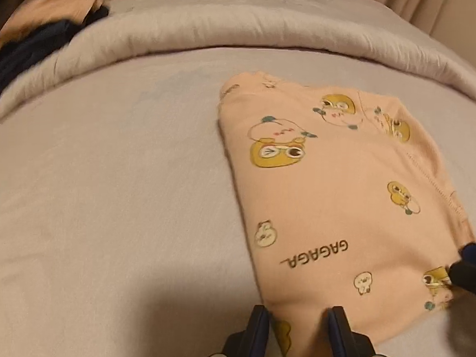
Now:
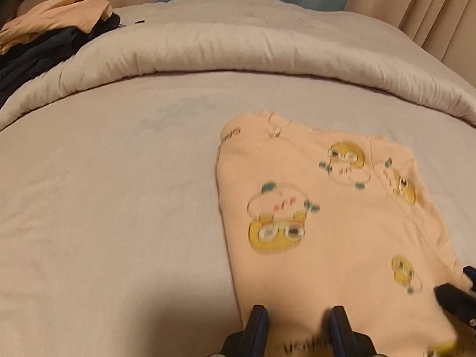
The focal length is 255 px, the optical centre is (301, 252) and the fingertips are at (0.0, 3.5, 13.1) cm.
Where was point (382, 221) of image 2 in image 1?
[376, 157]
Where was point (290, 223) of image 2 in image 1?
[290, 146]
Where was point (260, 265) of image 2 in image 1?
[264, 177]
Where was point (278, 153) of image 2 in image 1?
[274, 99]
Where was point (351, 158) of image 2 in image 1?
[342, 107]
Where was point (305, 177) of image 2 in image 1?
[300, 117]
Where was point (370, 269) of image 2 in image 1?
[366, 190]
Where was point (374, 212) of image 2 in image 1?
[368, 146]
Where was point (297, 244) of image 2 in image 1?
[298, 160]
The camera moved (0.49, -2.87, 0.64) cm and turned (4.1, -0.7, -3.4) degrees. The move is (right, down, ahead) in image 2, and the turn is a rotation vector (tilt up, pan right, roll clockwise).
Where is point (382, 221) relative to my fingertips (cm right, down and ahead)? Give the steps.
Match in image 1: (376, 157)
Lens distortion: too large to triangulate
Depth ≈ 16.2 cm
Right of the camera ≈ 5.4 cm
Down from the camera ≈ -2.0 cm
Offset = (right, down, depth) - fingertips = (5.4, -2.0, 16.2) - (0.0, 3.5, 13.1) = (5.4, -5.5, 3.1) cm
Would the fingertips close on that exact spot? no
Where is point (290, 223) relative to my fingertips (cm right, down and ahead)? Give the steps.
Match in image 1: (290, 146)
Lens distortion: too large to triangulate
Depth ≈ 14.6 cm
Right of the camera = (x - centre x) × depth / focal length = (290 - 301) × 14.6 / 255 = -0.6 cm
Down from the camera = (y - centre y) × depth / focal length = (223 - 252) × 14.6 / 255 = -1.7 cm
Offset = (right, down, depth) - fingertips = (-0.6, -1.7, 14.6) - (0.0, 3.5, 13.1) = (-0.6, -5.2, 1.5) cm
Would the fingertips close on that exact spot? no
